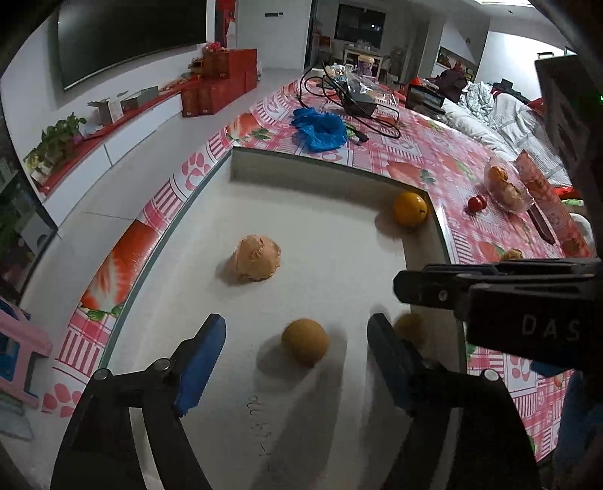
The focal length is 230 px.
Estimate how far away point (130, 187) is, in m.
1.017
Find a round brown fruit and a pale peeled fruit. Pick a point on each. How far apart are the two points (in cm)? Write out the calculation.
Round brown fruit: at (304, 341), depth ≈ 11.6 cm
Pale peeled fruit: at (256, 263), depth ≈ 14.9 cm
Gap in the image plane ≈ 5.0 cm
Depth gap = 14.9 − 11.6 = 3.3 cm
Straight-line distance = √(gap in the image plane² + depth gap²) = √(5.0² + 3.3²) = 6.0 cm
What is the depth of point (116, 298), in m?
0.128
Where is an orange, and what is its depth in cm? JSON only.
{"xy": [410, 208], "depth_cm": 19.1}
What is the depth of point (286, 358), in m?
0.132
